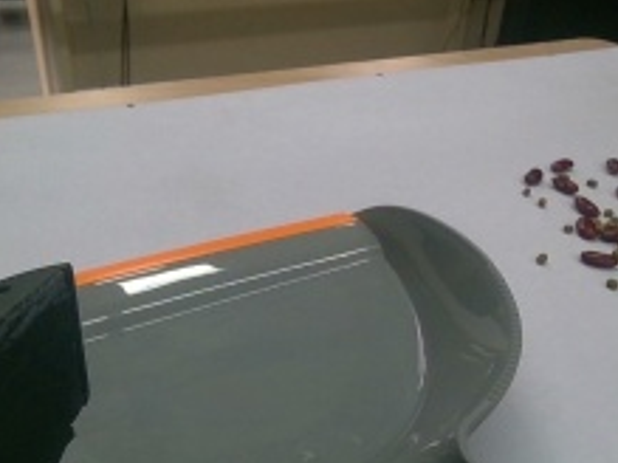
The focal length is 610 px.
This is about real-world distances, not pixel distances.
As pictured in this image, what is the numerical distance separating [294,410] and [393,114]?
28.2 cm

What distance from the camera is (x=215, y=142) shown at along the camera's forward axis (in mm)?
361

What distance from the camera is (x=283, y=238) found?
25.8 cm

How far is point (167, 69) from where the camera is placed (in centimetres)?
157.1

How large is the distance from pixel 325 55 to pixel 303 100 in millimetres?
1368

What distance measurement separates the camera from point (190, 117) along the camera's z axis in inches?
15.58

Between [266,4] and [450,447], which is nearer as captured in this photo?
[450,447]

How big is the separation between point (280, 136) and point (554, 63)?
1.065 ft

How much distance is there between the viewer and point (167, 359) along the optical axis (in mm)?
194

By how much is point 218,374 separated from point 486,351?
0.268 ft

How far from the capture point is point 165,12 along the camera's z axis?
4.949 feet

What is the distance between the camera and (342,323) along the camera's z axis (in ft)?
0.712

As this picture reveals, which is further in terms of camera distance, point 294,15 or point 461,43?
point 461,43

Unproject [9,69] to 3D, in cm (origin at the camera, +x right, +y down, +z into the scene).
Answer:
(-120.4, -65.1, 252.5)

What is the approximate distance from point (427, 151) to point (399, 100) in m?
0.093

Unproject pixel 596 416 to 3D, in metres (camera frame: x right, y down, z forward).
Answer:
(0.089, 0.057, 0.184)

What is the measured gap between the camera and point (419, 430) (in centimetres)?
16.6

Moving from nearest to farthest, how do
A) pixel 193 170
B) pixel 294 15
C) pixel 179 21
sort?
pixel 193 170
pixel 179 21
pixel 294 15

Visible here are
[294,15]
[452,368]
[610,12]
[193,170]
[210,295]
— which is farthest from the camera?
[294,15]

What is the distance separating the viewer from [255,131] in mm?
379

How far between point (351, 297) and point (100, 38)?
1420mm

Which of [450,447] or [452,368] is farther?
[452,368]

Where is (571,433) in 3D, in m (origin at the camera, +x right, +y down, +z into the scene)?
(0.078, 0.060, 0.177)
